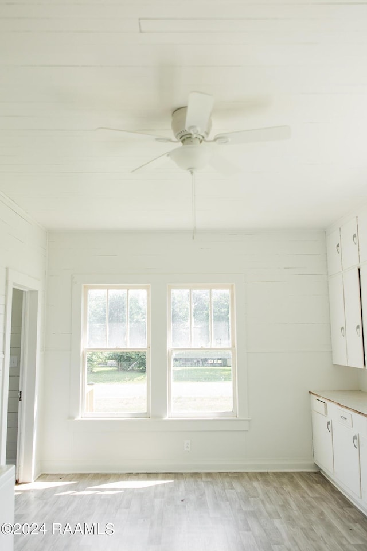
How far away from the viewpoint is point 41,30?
68.4 inches

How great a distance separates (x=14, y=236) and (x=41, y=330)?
1253 mm

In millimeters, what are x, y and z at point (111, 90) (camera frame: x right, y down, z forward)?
(-365, -937, 2148)

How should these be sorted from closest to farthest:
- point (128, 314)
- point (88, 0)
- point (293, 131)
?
1. point (88, 0)
2. point (293, 131)
3. point (128, 314)

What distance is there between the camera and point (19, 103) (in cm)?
228

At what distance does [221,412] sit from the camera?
15.9ft

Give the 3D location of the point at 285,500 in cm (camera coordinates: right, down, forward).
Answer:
(93, 204, 384)

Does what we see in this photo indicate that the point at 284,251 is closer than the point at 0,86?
No

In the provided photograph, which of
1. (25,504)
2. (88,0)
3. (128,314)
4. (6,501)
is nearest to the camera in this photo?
(88,0)

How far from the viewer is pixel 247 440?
4.73 m

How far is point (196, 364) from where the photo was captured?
495 cm

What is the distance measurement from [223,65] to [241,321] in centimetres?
335

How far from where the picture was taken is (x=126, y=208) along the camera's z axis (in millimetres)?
4145

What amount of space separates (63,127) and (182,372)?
10.5 ft

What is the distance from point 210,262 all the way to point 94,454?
252cm

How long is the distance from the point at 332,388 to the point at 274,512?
5.56 feet

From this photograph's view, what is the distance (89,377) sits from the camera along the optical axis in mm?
4941

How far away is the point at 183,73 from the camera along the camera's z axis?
6.59ft

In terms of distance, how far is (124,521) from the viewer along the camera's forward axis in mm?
3443

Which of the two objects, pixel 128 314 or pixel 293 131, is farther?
pixel 128 314

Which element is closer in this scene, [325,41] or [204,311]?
[325,41]

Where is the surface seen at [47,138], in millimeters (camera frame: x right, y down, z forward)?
(-851, -858, 2660)

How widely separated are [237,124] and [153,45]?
2.72 ft
